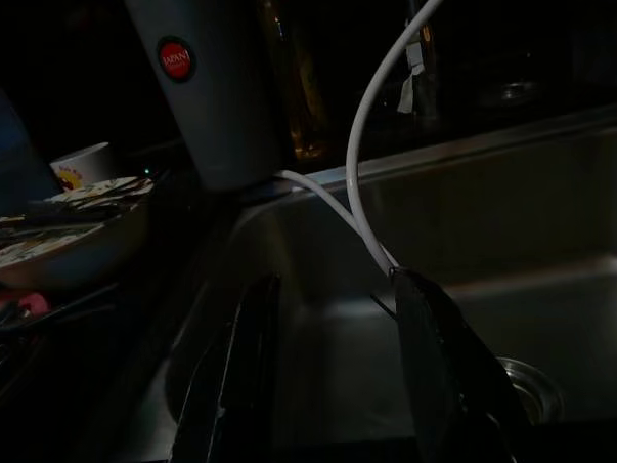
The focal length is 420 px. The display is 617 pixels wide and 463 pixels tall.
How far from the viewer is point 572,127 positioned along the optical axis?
0.45 m

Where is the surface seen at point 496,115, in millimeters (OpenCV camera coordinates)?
(221, -137, 480)

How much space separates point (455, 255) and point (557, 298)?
12.2 centimetres

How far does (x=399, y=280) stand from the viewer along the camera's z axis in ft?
0.35

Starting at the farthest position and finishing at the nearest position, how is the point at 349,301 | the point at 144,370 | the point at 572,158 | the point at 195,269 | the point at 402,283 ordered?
1. the point at 349,301
2. the point at 572,158
3. the point at 195,269
4. the point at 144,370
5. the point at 402,283

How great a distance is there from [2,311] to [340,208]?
1.084 feet

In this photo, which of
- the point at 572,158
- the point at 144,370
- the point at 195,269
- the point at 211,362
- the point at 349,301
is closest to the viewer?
the point at 211,362

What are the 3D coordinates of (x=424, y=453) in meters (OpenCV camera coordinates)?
(0.021, 0.041, 0.077)

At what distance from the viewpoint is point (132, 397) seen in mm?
252

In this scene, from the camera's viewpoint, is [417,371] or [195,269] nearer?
[417,371]

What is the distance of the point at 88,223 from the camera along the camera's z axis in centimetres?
33.4

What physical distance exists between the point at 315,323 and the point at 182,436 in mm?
484

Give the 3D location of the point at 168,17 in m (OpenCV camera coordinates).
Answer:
(-0.145, -0.220, 0.415)

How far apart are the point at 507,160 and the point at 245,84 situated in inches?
12.10

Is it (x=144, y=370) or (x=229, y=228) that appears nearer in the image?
(x=144, y=370)

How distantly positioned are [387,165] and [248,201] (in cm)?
17.8

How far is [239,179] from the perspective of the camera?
1.627 ft

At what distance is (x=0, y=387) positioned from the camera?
0.708ft

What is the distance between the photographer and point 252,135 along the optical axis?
0.48 meters

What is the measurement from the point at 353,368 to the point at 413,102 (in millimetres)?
323

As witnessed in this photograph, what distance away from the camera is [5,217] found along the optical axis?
400 mm

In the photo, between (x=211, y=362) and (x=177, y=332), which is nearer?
(x=211, y=362)

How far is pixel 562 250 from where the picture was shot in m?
0.50
